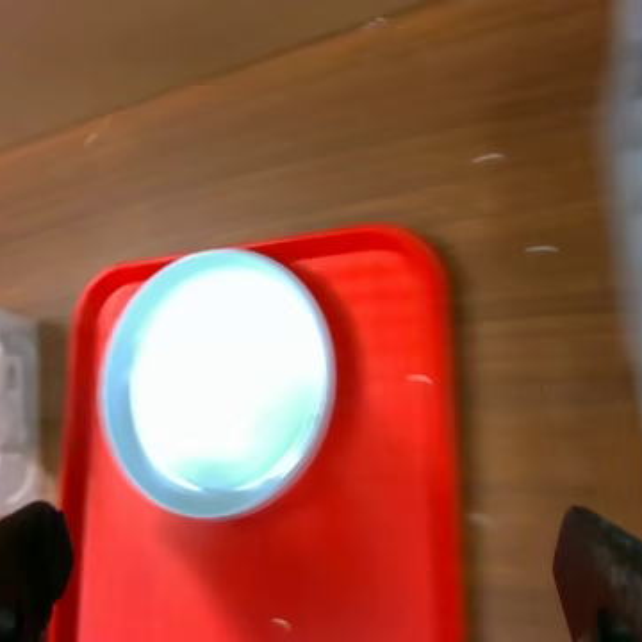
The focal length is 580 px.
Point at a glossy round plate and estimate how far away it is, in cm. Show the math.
Location: (218, 371)
Edges: (199, 515), (237, 250)
Span in the image = sqrt((237 - 199)^2 + (515 - 250)^2) = 268 px
Actual span: about 18.4 cm
Depth = focal length * actual span / span in the image = 580 * 18.4 / 268 = 39.8 cm
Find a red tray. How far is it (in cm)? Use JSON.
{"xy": [334, 567], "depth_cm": 35.9}
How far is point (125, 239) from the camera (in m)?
0.486
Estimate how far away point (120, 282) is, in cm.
47.1
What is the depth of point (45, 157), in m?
0.548
